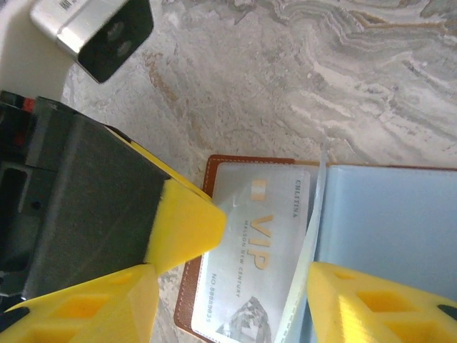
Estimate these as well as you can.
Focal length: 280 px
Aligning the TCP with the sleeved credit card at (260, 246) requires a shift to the right.
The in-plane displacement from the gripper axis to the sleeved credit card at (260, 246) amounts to 2 centimetres to the right and 3 centimetres down.
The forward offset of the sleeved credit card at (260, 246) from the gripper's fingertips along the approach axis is 5 centimetres.
